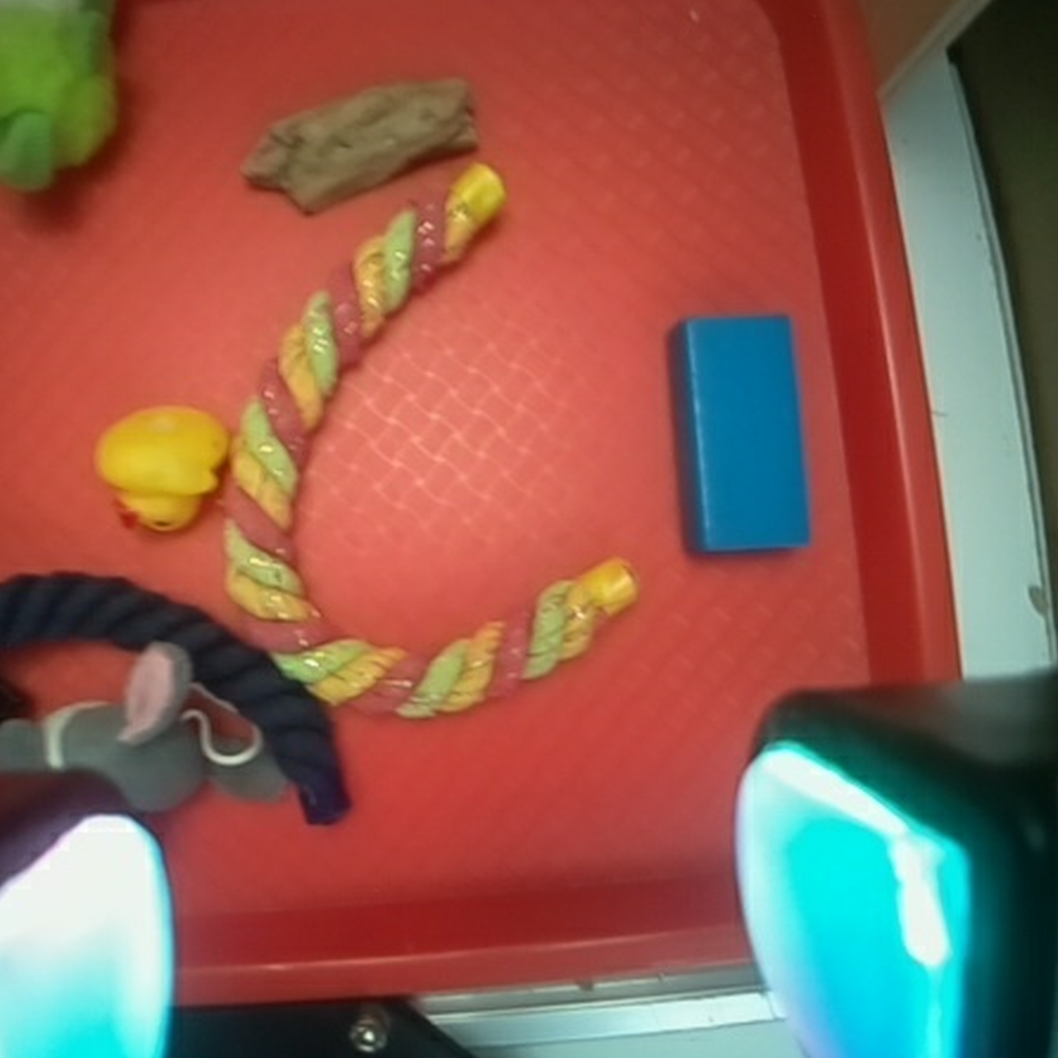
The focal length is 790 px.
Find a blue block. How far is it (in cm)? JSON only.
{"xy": [742, 431], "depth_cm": 20.8}
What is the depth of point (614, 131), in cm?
22.7
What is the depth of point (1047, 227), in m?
0.213
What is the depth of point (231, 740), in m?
0.204
